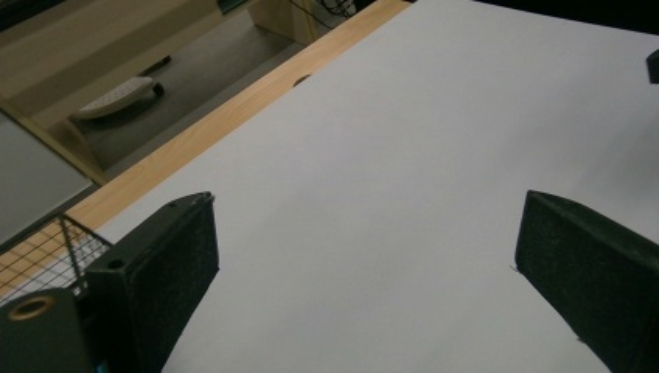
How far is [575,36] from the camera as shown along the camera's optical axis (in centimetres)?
39.3

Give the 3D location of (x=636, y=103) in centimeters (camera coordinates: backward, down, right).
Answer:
(-31.6, -7.9, 28.9)

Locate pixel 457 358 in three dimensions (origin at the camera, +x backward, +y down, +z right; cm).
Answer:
(-22.5, 11.5, 8.6)

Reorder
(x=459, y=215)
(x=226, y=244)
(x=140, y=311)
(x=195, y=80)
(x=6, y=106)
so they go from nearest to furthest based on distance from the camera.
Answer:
(x=140, y=311), (x=459, y=215), (x=226, y=244), (x=6, y=106), (x=195, y=80)

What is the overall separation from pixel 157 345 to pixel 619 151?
36.7 centimetres

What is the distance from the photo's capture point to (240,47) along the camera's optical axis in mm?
1715

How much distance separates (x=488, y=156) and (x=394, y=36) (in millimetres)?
251

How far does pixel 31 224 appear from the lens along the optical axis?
3.883 ft

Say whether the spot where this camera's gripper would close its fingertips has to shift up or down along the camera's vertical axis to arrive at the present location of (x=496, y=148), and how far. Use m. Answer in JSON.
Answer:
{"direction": "up", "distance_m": 0.044}

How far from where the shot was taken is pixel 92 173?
4.053ft

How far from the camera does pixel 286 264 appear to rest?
0.974 feet

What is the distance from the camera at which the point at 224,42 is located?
5.854 ft

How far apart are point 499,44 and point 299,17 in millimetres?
1289

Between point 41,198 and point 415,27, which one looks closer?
point 415,27

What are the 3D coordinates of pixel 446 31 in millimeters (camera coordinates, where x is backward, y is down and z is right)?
(-456, -210, 159)

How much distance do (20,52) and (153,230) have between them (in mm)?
1316

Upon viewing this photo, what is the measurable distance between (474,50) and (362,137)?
7.52 inches

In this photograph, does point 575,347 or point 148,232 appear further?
point 575,347

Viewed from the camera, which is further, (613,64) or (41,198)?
(41,198)

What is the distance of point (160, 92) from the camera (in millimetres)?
1602

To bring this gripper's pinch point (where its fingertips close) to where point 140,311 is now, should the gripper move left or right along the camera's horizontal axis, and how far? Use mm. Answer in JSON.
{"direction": "left", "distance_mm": 45}

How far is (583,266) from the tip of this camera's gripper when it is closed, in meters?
0.06

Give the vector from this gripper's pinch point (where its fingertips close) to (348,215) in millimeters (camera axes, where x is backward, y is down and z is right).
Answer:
(-201, 19, 8)

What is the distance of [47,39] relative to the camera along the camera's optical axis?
1.00 meters

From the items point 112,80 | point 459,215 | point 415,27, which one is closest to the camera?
point 459,215

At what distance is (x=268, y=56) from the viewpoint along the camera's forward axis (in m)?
1.60

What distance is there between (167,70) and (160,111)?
34.8 cm
